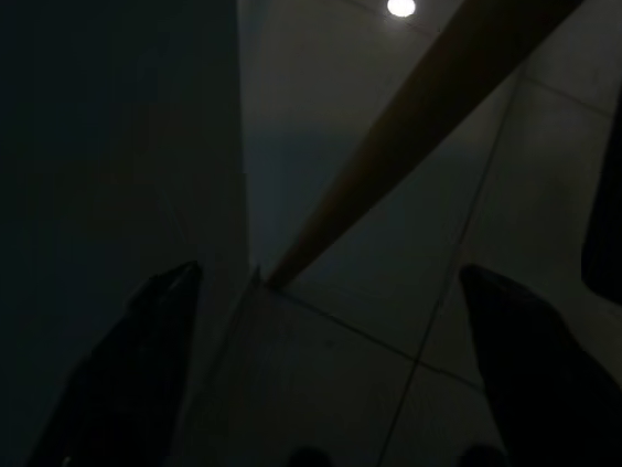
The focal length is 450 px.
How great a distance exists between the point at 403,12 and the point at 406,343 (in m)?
0.643

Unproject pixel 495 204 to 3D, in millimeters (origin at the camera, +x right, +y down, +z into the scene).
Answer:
(329, -51, 807)

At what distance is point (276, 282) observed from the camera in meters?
0.703

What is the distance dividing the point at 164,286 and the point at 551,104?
3.179ft

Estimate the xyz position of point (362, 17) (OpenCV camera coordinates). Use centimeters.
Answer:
(10.2, -42.9, 88.5)

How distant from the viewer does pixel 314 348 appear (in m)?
0.699

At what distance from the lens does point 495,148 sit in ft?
2.759

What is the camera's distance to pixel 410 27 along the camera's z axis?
89.0 centimetres

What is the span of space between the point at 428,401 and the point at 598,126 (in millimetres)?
626

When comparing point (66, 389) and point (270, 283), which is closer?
point (66, 389)

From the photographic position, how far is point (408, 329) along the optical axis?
0.721 m

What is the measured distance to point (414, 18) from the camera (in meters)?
0.894

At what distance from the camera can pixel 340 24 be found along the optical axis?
874 millimetres

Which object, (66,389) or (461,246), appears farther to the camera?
(461,246)

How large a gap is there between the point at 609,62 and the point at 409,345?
0.718 meters

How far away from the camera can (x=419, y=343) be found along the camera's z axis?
0.716 metres

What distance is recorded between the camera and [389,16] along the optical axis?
0.891 metres

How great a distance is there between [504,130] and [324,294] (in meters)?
0.470

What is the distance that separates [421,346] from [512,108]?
1.620 feet

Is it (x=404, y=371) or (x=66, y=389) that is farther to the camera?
(x=404, y=371)

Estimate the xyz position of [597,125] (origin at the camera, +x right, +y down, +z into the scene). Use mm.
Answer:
(556, -210, 876)
